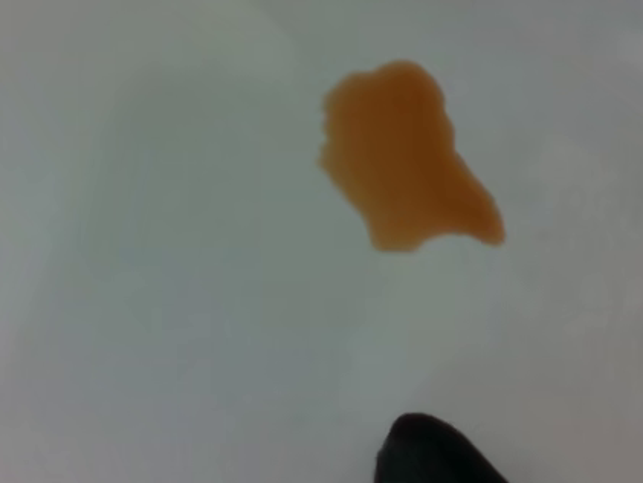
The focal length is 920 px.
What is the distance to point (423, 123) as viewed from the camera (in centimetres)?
25.1

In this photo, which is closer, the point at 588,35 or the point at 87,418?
the point at 87,418

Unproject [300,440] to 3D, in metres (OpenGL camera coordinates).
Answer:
(-0.005, -0.046, -0.212)

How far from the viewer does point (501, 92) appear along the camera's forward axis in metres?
0.257

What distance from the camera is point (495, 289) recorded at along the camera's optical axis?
0.763 feet

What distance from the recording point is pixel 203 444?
0.690 feet

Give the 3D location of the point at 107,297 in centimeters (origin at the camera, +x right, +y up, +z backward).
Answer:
(-5.2, -1.4, -22.2)

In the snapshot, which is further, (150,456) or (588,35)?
(588,35)

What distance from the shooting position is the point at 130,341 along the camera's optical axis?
8.57 inches

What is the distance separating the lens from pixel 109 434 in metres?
0.209

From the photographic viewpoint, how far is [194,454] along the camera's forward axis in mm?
209

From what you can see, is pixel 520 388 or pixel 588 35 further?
pixel 588 35

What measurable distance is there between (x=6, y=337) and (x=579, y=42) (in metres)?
0.175

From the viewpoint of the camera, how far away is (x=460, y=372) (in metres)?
0.223

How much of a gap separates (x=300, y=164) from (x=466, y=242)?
4.7 centimetres

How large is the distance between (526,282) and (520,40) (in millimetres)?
74

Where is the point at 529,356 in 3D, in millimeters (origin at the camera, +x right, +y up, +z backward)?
(50, -28, -226)

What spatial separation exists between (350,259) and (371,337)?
2.1cm

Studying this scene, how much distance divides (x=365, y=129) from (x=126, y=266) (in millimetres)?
74

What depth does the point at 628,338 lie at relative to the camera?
23.1 centimetres

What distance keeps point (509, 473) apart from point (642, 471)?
1.21 inches
